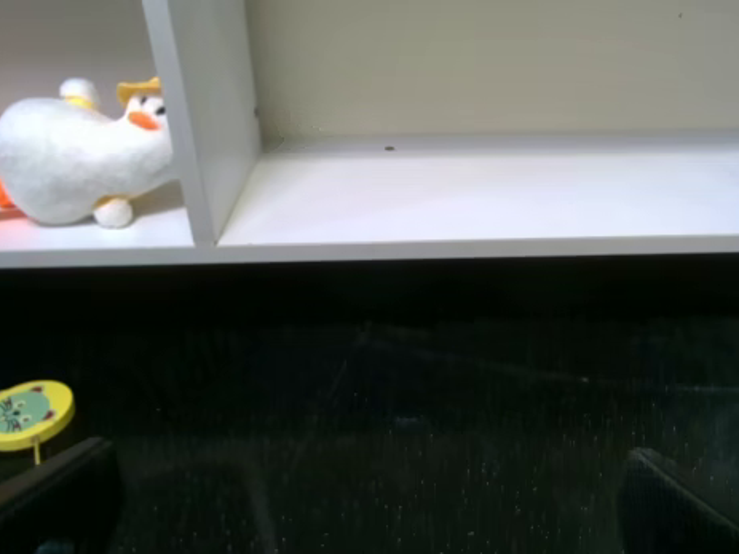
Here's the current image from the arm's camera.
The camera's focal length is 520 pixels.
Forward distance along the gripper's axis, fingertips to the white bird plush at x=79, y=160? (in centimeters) 23.5
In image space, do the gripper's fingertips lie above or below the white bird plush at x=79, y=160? below
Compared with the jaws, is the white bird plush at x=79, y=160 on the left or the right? left
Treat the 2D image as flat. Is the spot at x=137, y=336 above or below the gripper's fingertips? above
